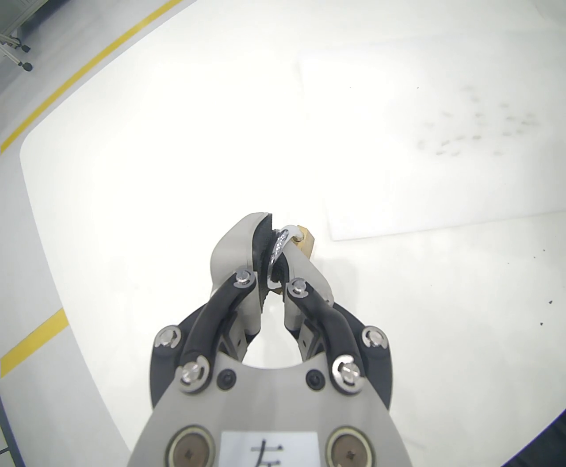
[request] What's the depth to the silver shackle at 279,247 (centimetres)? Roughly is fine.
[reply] Approximately 11 cm.
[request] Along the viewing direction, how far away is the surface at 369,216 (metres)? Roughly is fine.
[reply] About 0.18 m.
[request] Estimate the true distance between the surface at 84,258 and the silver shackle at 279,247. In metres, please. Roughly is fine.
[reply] approx 0.24 m
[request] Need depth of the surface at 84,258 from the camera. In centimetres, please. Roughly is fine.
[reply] Around 22 cm.
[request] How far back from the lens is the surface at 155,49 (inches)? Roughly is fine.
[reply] Roughly 10 in from the viewpoint.
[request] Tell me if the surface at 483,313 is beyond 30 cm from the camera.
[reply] No.
